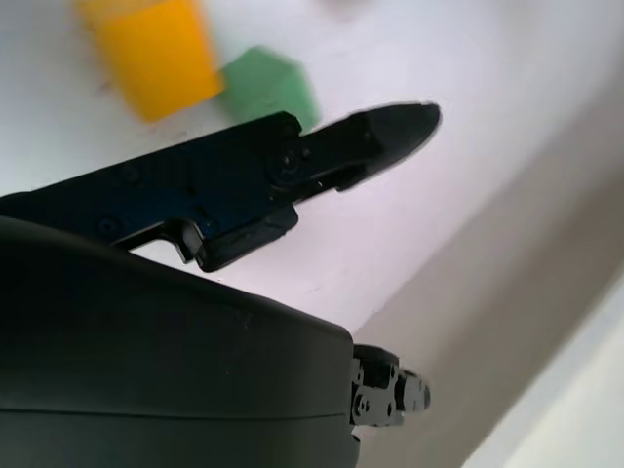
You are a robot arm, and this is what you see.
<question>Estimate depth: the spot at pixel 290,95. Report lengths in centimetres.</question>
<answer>roughly 24.6 cm</answer>
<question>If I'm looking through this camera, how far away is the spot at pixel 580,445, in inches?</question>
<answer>roughly 25.3 in</answer>
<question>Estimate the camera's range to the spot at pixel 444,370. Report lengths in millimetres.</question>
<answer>roughly 711 mm</answer>
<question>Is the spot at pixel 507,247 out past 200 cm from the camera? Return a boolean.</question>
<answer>false</answer>
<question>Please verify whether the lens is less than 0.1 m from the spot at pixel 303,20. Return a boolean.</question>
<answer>false</answer>
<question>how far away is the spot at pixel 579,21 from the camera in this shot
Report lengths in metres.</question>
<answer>roughly 0.587 m</answer>
